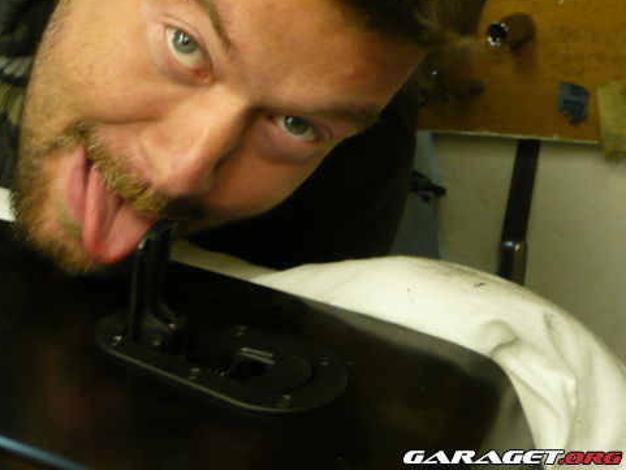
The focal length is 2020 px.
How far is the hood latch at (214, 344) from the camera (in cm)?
89.4
